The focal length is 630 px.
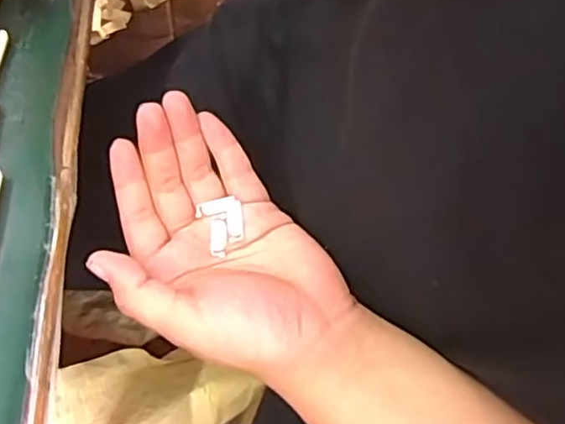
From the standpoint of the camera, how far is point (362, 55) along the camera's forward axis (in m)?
0.308

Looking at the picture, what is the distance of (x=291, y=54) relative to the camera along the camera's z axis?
15.23 inches

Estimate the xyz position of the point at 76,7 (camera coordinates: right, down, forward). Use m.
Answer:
(-0.117, -0.116, 0.345)

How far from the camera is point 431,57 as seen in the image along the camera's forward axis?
0.880 ft

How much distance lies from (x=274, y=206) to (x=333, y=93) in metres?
0.074

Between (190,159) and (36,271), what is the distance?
102 mm

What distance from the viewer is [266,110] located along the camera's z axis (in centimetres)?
41.7

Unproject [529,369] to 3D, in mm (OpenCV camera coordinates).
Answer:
(100, 63, 274)

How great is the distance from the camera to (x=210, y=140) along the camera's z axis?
35.4 cm

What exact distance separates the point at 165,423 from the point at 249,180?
0.247 metres

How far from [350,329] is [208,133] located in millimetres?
130

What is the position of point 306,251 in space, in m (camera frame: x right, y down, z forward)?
(0.012, 0.021, 0.353)

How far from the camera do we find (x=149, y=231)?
351mm

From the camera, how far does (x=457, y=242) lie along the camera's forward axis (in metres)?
0.293

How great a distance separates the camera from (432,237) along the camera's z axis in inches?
11.98

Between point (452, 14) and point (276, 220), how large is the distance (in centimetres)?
15.7

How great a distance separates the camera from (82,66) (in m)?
0.343

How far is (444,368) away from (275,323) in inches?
3.49
